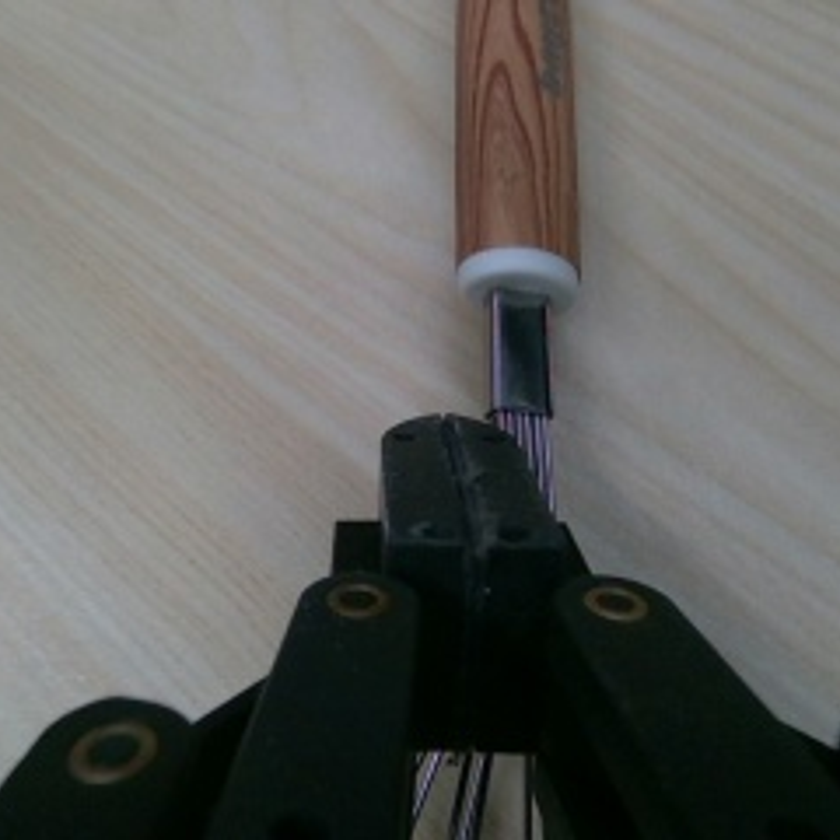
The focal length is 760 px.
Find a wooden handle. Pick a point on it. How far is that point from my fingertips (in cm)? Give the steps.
Where the fingertips would meet: at (426, 464), depth ≈ 11.2 cm
Wooden handle: at (512, 47), depth ≈ 13.0 cm
Ahead = object depth - fingertip depth = 13.0 - 11.2 = 1.8 cm
Right of the fingertips ≈ 1.6 cm
Down from the fingertips ≈ -7.0 cm
Straight-line distance = √(ahead² + right² + down²) = √(1.8² + 1.6² + (-7.0)²) = 7.4 cm
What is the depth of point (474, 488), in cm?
8.4
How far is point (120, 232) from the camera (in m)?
0.150
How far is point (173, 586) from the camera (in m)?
0.130
